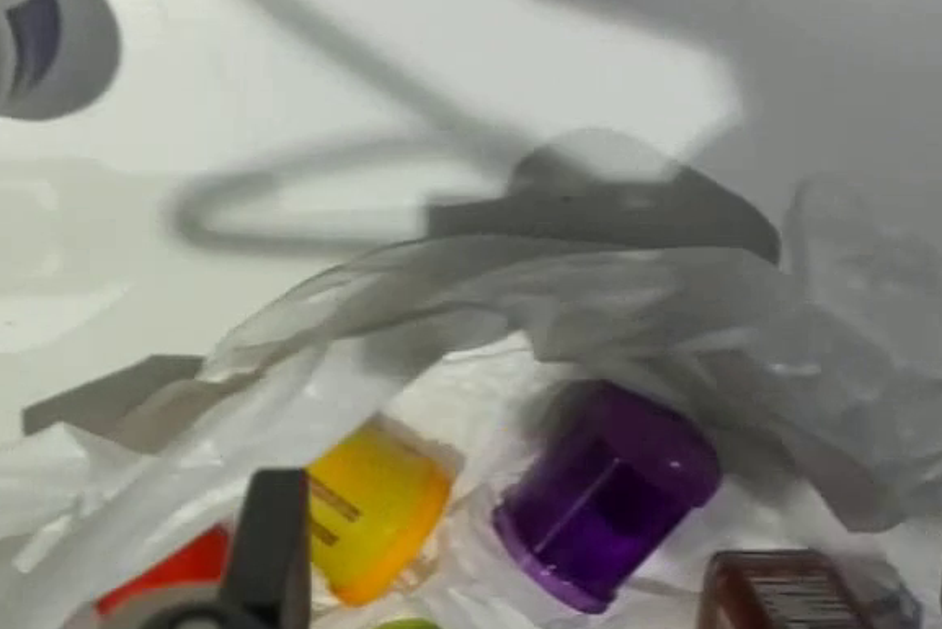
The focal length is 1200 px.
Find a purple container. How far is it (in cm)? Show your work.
Pixel: (614, 495)
Edge pixels: (519, 568), (671, 410)
Apparent span = √((671 − 519)² + (568 − 410)²) = 219 px
Actual span ≈ 6.4 cm
Depth = focal length × actual span / apparent span = 1200 × 6.4 / 219 = 35.1 cm
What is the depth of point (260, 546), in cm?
13.3
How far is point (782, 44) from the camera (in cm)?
33.5
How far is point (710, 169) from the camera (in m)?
0.348
